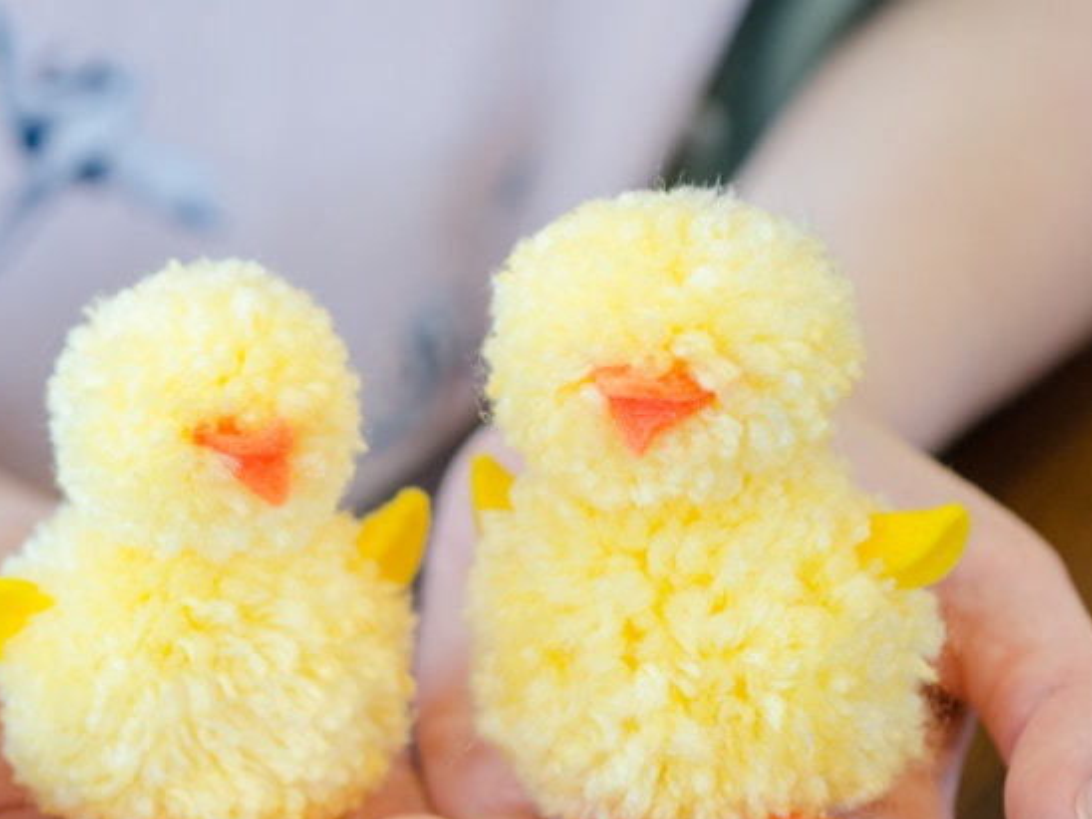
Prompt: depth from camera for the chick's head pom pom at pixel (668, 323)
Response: I'd say 26.2 centimeters.

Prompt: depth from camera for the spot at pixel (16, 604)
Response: I'd say 28.6 centimeters.

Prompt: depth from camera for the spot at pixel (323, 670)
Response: I'd say 28.4 centimeters.

